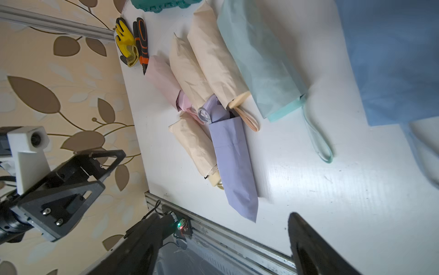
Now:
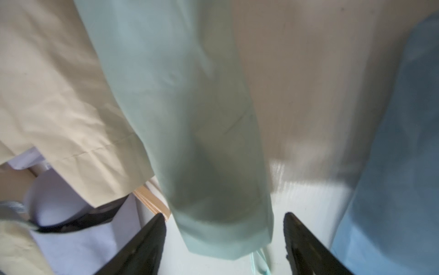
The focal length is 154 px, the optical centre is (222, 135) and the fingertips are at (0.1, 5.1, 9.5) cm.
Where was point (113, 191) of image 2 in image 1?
[233, 95]
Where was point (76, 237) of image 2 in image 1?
[223, 123]
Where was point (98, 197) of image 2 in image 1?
[229, 98]
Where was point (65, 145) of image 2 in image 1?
[219, 86]
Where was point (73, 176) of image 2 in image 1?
[221, 95]
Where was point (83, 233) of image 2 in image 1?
[225, 121]
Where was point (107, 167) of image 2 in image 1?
[231, 87]
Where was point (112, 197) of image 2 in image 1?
[233, 97]
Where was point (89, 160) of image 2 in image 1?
[226, 86]
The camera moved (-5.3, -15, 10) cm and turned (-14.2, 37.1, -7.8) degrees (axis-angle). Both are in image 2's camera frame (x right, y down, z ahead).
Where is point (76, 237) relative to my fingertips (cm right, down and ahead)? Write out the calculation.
Same point in image 1: (223, 123)
Lens distortion: small
Corrected for the turn = (223, 123) rotated by (14.2, -37.1, 7.8) degrees = (109, 65)
Shift in y = 65 - 237 = -172 px
Pixels from centre = 65 - 135 = -70 px
Depth = (focal length * move down - pixels from centre * move ahead) / shift = (154 * (-15) - (-70) * 10) / (-172) = (-2310 - (-700)) / (-172) = -1610 / (-172) = 9.4 cm
Right of the camera: about -8.9 cm
Down from the camera: about 5.8 cm
Offset = (right, down, depth) - fingertips = (-8.9, 5.8, 9.4) - (0.1, 5.1, 9.5) = (-9.0, 0.7, -0.1) cm
Would closing now pinch that exact spot? no
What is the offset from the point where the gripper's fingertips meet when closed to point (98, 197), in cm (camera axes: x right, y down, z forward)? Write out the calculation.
Same point in image 1: (229, 98)
Lens distortion: small
Corrected for the turn = (229, 98) rotated by (14.2, -37.1, 7.8) degrees = (121, 33)
Shift in y = 33 - 197 = -164 px
Pixels from centre = 33 - 135 = -102 px
Depth = (focal length * move down - pixels from centre * move ahead) / shift = (154 * (-15) - (-102) * 10) / (-164) = (-2310 - (-1020)) / (-164) = -1290 / (-164) = 7.9 cm
Right of the camera: about -6.4 cm
Down from the camera: about 3.0 cm
Offset = (right, down, depth) - fingertips = (-6.4, 3.0, 7.9) - (0.1, 5.1, 9.5) = (-6.5, -2.1, -1.6) cm
Would closing now pinch that exact spot? no
